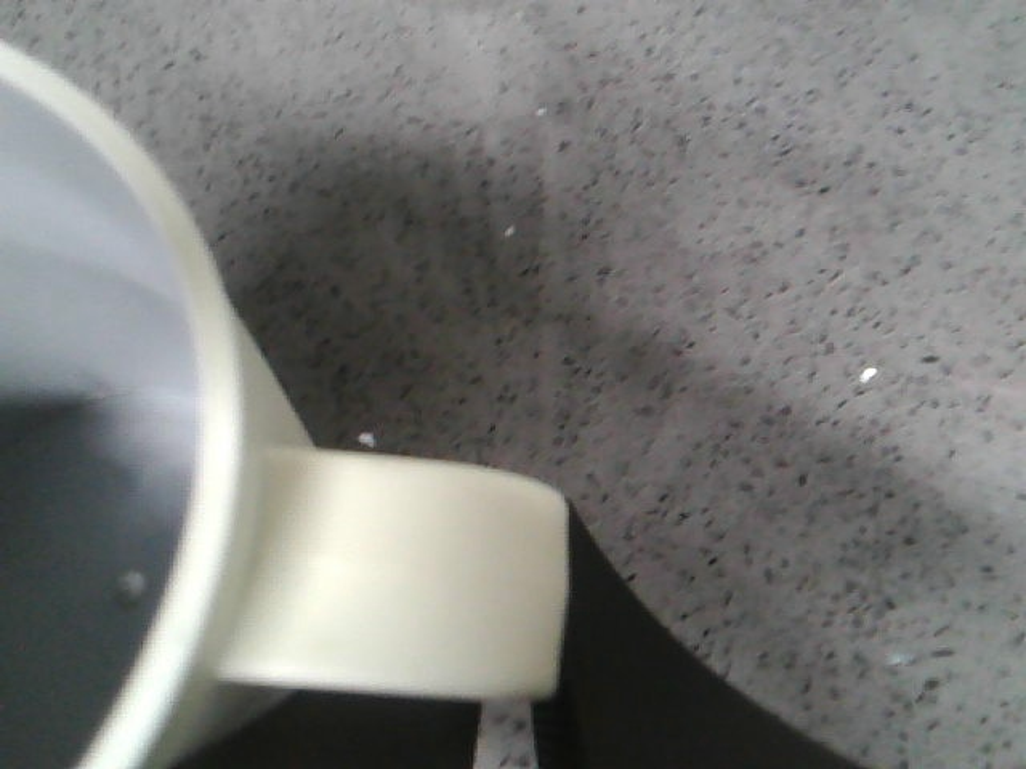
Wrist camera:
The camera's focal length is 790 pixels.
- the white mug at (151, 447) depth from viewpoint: 16.5 centimeters
